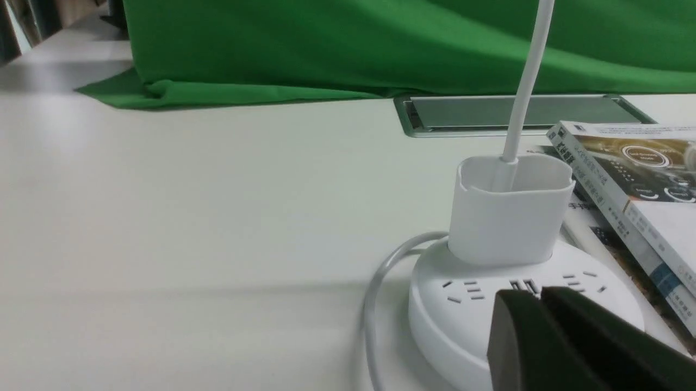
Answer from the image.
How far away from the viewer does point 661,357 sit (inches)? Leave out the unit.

3.3

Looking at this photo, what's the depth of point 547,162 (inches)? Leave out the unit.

12.2

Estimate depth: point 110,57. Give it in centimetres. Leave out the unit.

78.6

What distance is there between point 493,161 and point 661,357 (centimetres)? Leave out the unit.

23.5

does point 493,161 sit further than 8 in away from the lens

yes

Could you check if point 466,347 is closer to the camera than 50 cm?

yes

